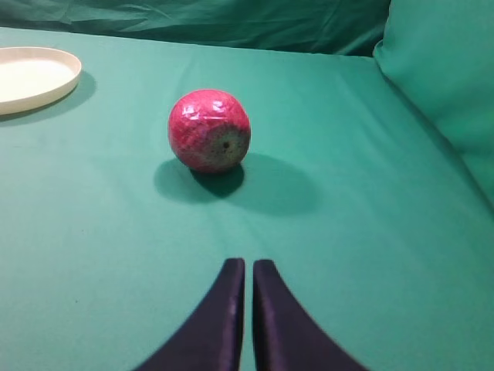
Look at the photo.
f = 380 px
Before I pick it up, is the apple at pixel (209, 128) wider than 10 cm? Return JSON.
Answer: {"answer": false}
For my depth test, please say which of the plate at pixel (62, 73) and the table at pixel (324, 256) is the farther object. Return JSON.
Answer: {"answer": "plate"}
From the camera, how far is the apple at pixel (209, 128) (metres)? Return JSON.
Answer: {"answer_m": 0.311}
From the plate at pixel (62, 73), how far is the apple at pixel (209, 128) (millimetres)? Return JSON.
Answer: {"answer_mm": 294}
